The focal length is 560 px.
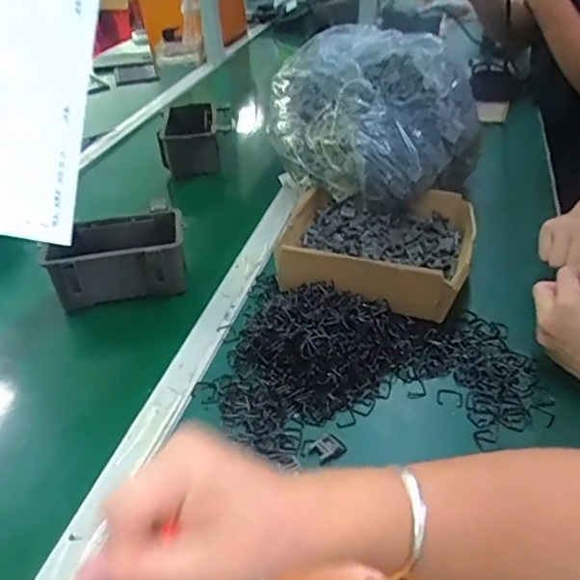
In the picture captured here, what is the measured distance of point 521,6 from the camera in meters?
0.96

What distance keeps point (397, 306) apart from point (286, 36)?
1.46 m

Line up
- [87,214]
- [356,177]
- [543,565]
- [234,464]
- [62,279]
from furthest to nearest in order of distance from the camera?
1. [87,214]
2. [356,177]
3. [62,279]
4. [543,565]
5. [234,464]

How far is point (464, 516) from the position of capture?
30.8cm

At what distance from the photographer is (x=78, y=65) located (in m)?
0.31

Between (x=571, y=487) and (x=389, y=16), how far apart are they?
4.762ft

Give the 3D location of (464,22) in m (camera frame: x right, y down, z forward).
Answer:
(0.449, -0.686, 1.434)

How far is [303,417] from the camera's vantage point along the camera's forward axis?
1.837 feet

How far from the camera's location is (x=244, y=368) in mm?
610

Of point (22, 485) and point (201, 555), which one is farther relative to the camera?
point (22, 485)

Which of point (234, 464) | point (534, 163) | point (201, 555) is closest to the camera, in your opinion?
point (201, 555)

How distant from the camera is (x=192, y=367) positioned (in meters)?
0.61

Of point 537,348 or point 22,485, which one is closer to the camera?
point 537,348

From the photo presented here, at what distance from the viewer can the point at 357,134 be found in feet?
2.43

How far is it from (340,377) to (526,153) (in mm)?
580

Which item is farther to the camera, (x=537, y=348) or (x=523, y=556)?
(x=537, y=348)

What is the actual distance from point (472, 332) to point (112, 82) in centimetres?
130.3

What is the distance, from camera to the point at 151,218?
0.75 meters

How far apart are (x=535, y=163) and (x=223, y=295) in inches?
22.83

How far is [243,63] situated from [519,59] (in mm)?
823

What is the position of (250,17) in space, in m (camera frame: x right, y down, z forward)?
(-0.132, -0.922, 1.893)

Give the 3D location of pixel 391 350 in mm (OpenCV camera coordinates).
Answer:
(111, 65, 608)

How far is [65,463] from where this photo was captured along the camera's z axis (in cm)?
80.6
